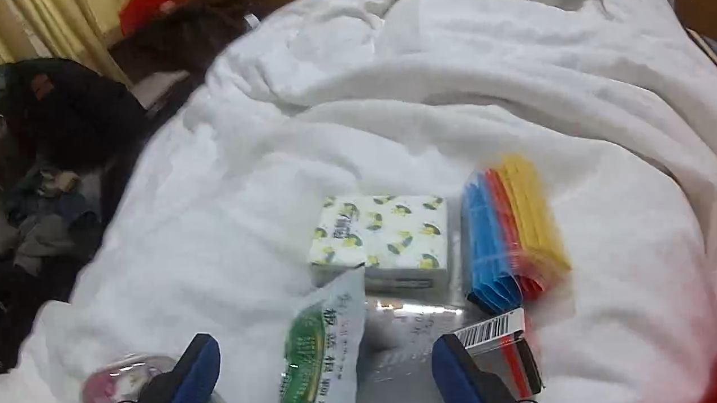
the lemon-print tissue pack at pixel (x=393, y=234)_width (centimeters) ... 7.1
